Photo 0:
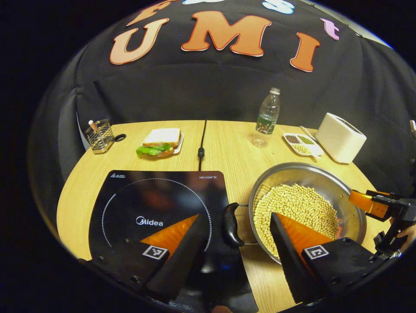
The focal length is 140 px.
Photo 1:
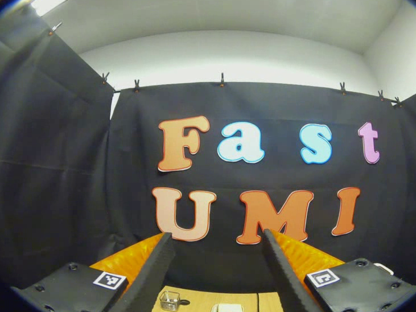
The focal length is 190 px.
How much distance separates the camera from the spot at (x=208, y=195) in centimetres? 81.1
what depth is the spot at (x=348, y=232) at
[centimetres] 66.7
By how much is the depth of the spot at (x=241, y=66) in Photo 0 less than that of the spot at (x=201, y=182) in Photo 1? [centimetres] 38.9
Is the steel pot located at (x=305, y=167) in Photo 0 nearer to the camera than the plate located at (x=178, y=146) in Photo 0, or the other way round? steel pot
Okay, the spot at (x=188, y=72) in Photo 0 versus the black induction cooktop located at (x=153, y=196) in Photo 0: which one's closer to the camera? black induction cooktop located at (x=153, y=196) in Photo 0
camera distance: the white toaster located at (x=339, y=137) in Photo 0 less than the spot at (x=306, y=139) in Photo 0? yep
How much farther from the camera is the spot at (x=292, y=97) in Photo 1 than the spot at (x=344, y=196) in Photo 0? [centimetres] 64.2
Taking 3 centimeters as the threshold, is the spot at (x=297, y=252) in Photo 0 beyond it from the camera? yep
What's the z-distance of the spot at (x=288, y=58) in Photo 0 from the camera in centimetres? 39.2
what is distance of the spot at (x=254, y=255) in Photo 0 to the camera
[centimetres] 17.6
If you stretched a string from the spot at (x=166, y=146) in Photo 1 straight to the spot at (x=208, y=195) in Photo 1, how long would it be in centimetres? 35.6
